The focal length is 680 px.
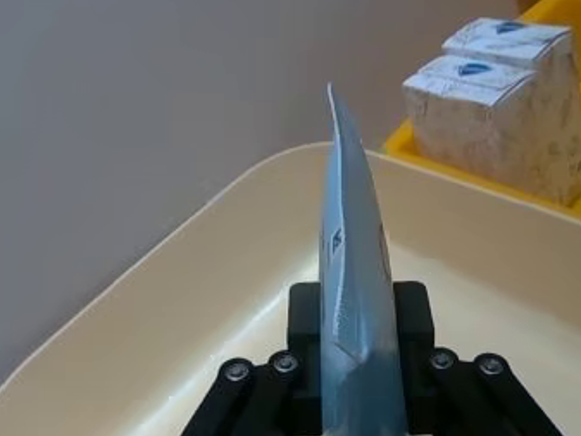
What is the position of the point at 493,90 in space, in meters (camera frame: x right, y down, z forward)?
(0.095, -0.059, 0.308)

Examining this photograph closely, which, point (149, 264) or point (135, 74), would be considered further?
point (149, 264)

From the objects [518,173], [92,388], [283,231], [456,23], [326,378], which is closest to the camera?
[326,378]

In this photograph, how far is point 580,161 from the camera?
0.361m

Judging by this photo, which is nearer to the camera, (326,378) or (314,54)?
(326,378)

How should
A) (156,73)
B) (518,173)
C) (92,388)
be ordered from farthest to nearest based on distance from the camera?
1. (92,388)
2. (156,73)
3. (518,173)

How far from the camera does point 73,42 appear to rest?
321mm

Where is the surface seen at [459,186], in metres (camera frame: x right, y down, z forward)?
(0.079, -0.015, 0.314)

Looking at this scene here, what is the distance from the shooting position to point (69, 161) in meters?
0.340

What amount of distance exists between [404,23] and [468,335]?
0.202 meters

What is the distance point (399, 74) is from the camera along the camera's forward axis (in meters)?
0.437

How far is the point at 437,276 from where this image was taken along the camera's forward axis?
373mm

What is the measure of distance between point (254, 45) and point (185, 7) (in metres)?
0.046

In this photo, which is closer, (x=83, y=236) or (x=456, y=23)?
(x=83, y=236)

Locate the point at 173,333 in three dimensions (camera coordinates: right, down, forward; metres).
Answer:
(-0.066, 0.065, 0.393)

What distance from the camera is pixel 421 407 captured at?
148mm

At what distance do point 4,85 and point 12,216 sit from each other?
0.208 feet

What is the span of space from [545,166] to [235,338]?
20.2 centimetres

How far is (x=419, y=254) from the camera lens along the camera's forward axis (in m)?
0.381

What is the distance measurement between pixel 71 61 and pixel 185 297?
5.68 inches

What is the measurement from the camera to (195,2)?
1.137 feet

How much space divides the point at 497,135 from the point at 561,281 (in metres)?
0.072

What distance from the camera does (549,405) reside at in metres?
0.300
